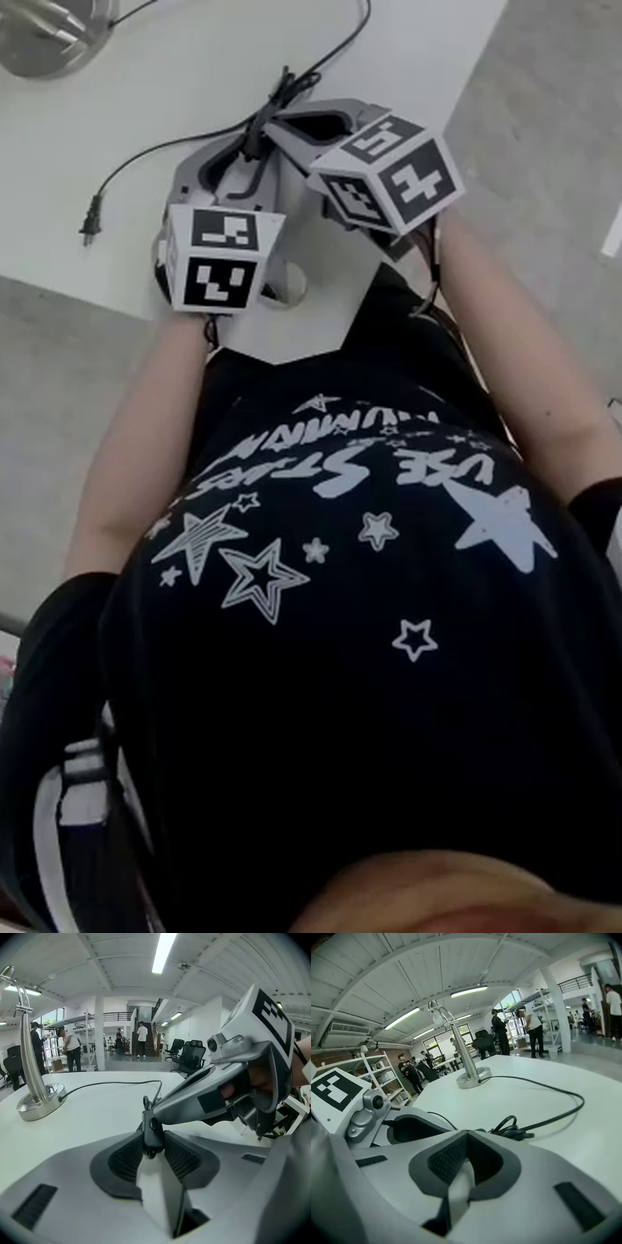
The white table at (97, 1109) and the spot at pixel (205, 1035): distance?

3.52 metres

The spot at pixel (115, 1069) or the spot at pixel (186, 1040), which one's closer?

the spot at pixel (115, 1069)

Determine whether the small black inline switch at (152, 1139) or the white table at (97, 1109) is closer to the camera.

the small black inline switch

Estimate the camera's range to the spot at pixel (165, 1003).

2.78 metres

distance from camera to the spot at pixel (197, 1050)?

2.09 metres

